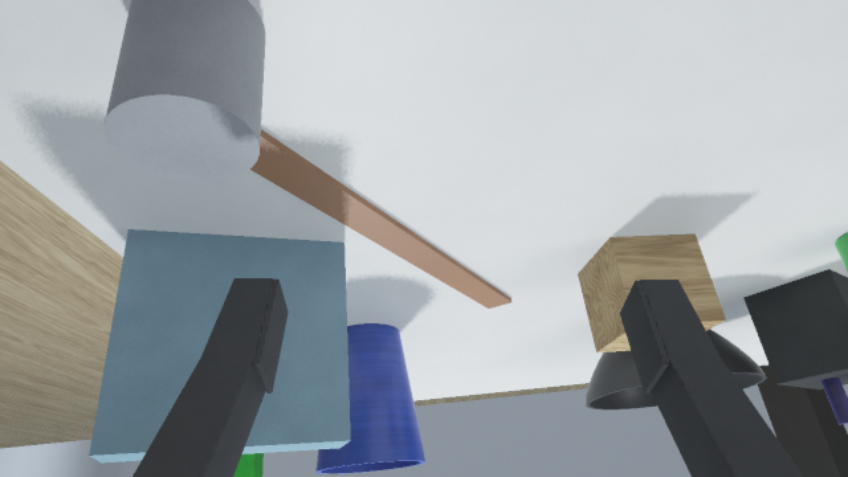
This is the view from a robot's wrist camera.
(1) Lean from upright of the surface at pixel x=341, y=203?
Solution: Approx. 90°.
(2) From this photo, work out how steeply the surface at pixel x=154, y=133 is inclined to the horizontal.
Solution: Approx. 0°.
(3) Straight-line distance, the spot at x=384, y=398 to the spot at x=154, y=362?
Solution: Approx. 164 mm.
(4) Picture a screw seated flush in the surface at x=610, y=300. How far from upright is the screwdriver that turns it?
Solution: Approx. 90°.
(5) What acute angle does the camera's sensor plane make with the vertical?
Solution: Approx. 27°.
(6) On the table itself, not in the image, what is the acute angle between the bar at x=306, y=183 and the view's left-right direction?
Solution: Approx. 59°.
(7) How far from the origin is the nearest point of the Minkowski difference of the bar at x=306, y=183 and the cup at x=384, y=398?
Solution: Approx. 68 mm.
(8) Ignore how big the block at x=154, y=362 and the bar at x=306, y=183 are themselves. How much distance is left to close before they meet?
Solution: Approx. 14 mm.
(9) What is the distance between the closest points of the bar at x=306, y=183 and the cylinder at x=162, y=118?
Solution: Approx. 10 mm.
